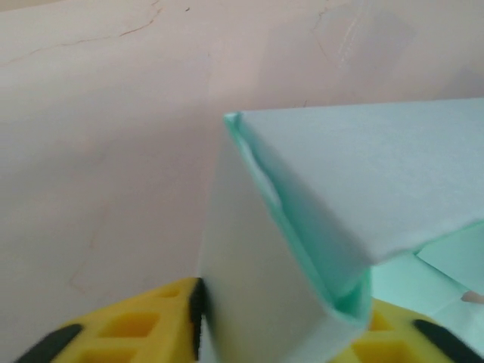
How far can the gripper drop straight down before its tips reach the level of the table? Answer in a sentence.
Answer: The fingertips are 8.3 cm off the table.
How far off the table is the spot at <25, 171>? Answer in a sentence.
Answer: Relative to the table, the height of the spot at <25, 171> is 0.0 cm.
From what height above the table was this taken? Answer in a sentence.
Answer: The camera is 17.9 cm above the table.
